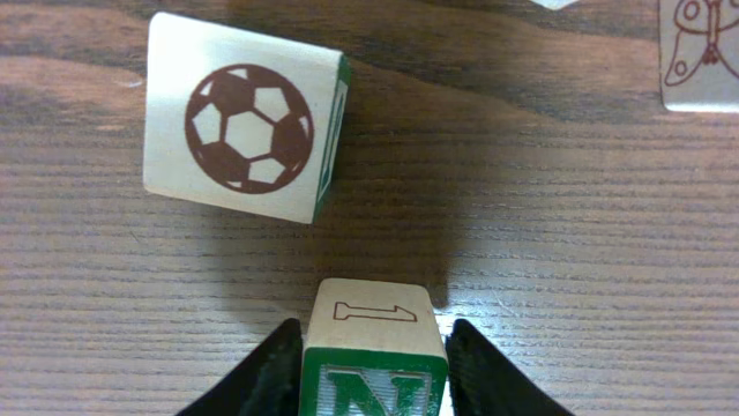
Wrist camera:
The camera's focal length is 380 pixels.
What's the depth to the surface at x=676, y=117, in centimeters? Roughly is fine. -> ~9 centimeters.
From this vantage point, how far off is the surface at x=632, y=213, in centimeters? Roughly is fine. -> ~10 centimeters.
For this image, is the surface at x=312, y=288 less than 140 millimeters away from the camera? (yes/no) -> Yes.
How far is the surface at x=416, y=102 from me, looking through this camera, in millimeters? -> ~91 millimeters.
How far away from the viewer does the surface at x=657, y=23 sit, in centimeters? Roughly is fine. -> ~9 centimeters.
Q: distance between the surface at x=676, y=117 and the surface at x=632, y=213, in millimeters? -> ~26 millimeters.
